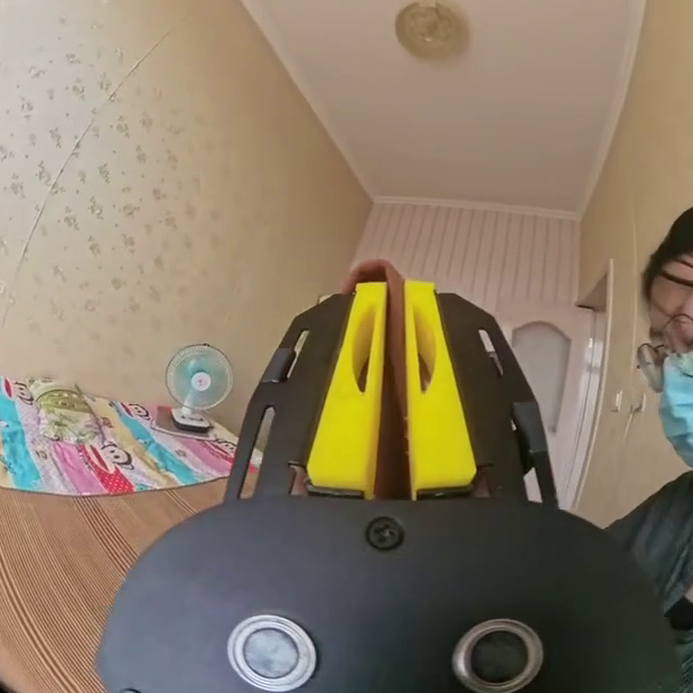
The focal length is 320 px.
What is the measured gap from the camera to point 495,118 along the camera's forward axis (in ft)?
5.970

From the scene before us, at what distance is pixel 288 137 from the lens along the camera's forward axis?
214.9cm

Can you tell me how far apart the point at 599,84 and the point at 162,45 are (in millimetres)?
2762

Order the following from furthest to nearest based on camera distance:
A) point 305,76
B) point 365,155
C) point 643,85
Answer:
point 365,155 → point 305,76 → point 643,85

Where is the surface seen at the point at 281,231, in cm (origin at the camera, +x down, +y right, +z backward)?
(-92.4, -55.6, -247.5)

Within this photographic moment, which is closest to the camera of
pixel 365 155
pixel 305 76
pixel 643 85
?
pixel 643 85

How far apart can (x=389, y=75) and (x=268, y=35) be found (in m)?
0.968

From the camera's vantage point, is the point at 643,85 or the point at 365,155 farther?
the point at 365,155

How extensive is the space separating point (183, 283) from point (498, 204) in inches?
124.14

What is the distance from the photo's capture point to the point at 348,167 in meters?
2.945

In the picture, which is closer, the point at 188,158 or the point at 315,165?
the point at 188,158

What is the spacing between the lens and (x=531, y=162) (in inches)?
84.97

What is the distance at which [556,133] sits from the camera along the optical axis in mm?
1727

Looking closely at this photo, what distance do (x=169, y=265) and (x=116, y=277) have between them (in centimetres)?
35.1

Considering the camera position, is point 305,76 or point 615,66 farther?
point 305,76

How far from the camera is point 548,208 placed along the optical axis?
8.937ft

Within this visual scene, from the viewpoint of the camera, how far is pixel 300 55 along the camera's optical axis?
167.8cm

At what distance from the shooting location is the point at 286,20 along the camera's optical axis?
1.373 metres

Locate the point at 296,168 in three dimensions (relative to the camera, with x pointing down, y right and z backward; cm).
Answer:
(-145.5, -46.6, -236.4)

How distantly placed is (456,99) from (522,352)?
2.248 metres

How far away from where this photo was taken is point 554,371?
248.3 centimetres

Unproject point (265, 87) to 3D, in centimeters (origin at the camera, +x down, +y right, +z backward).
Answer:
(-181.5, -67.2, -177.0)

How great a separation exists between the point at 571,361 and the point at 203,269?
311.4 cm
